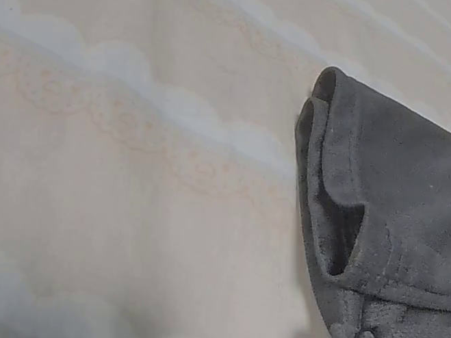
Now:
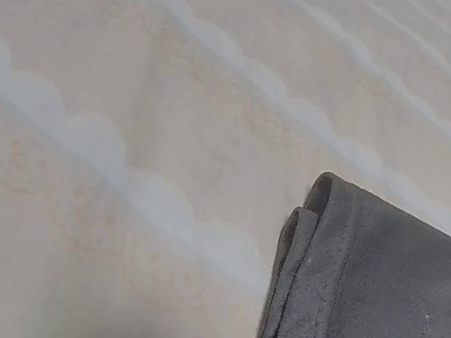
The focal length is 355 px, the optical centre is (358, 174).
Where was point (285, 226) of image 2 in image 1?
[299, 120]
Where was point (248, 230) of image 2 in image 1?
[268, 126]
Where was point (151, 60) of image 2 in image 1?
out of view
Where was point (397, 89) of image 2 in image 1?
[366, 11]
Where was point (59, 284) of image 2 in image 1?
[113, 184]
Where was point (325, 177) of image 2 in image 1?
[328, 71]
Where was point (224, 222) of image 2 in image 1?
[247, 121]
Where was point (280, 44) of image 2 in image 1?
out of view
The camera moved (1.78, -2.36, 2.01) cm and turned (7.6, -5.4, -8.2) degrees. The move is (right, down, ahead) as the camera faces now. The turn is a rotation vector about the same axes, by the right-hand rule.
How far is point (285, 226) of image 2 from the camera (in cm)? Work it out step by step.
Match in image 1: (299, 120)
Lens distortion: small
With the camera's turn undone = (299, 120) rotated by (-7.6, 5.4, 8.2) degrees = (338, 162)
Shift in y = 162 - 226 = -64 px
Pixels from centre = 162 - 174 = -12 px
Depth = (focal length * move down - pixels from centre * move ahead) / shift = (355 * (-2.36) - (-12) * 2.01) / (-64) = (-837.8 - (-24.12)) / (-64) = -813.68 / (-64) = 12.7 cm
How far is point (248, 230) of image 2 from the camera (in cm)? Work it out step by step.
Match in image 1: (268, 126)
Lens distortion: small
With the camera's turn undone = (268, 126) rotated by (-7.6, 5.4, 8.2) degrees = (308, 164)
Shift in y = 164 - 230 = -66 px
Pixels from centre = 164 - 174 = -10 px
Depth = (focal length * move down - pixels from centre * move ahead) / shift = (355 * (-2.36) - (-10) * 2.01) / (-66) = (-837.8 - (-20.1)) / (-66) = -817.7 / (-66) = 12.4 cm
